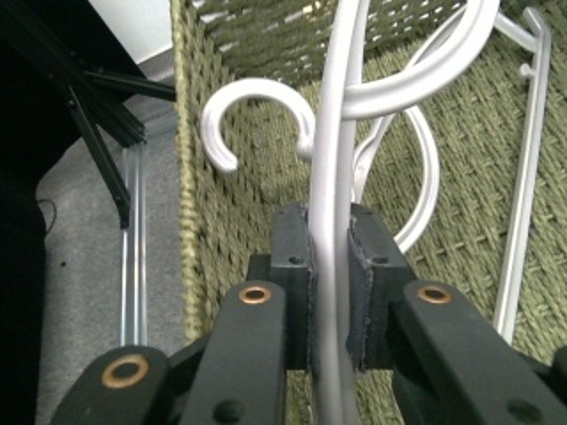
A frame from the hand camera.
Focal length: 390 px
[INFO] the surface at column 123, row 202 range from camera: 119.4 cm
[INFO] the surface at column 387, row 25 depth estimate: 29.8 cm
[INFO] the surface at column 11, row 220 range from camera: 112.4 cm
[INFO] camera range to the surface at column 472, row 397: 4.9 cm
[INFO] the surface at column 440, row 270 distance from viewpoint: 22.5 cm
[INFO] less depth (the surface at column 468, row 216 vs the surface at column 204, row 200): the surface at column 204, row 200
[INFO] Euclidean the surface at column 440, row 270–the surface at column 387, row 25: 19.4 cm
